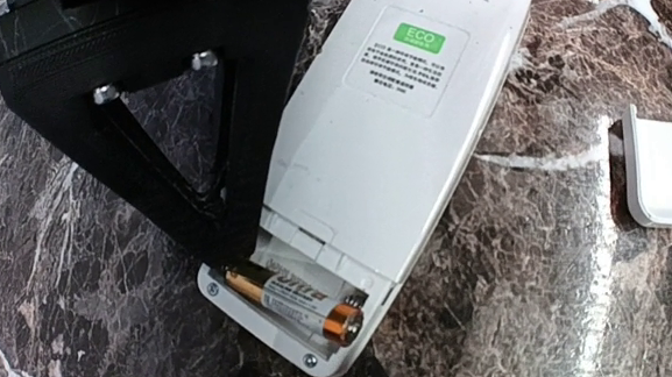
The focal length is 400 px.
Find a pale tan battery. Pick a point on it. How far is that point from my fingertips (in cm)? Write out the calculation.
Where the fingertips would meet: pixel (310, 374), depth ≈ 9.2 cm
Pale tan battery: pixel (330, 318), depth ≈ 9.5 cm
Forward = object depth - fingertip depth = 9.5 - 9.2 = 0.3 cm
Right of the fingertips ≈ 0.5 cm
Down from the fingertips ≈ -1.5 cm
Distance = √(forward² + right² + down²) = √(0.3² + 0.5² + (-1.5)²) = 1.6 cm
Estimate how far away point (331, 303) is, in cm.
9.9
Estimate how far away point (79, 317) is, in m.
0.143
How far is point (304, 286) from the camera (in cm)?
10.5
